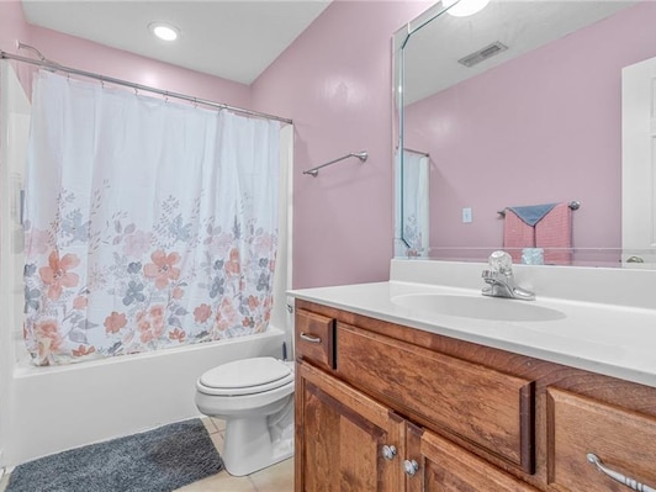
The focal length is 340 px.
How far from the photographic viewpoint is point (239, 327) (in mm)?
2109

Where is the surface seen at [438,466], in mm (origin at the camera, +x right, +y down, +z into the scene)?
(217, 436, 677)

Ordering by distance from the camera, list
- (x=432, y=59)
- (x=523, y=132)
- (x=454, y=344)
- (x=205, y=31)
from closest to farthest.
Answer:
(x=454, y=344) → (x=523, y=132) → (x=432, y=59) → (x=205, y=31)

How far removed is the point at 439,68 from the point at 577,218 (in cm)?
78

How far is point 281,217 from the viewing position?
91.7 inches

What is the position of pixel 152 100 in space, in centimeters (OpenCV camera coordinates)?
(-95, -78, 180)

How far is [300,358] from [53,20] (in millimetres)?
2458

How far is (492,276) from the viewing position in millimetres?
1033

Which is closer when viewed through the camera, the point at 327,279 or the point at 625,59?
the point at 625,59

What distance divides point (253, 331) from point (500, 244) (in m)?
1.55

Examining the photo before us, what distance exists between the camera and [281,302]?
7.61ft

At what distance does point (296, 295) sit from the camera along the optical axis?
1.13 metres

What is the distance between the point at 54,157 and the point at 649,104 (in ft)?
7.27

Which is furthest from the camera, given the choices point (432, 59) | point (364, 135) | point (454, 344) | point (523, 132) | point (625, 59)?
point (364, 135)

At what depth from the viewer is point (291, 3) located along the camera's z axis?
186cm

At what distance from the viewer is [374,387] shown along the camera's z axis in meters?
0.83

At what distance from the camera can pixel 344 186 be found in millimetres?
1814

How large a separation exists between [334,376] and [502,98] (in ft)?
3.55

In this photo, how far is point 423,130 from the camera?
56.0 inches

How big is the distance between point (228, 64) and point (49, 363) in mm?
2181

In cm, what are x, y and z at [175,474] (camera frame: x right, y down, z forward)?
(-66, 99, 146)

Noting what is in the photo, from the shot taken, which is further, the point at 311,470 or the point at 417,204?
the point at 417,204
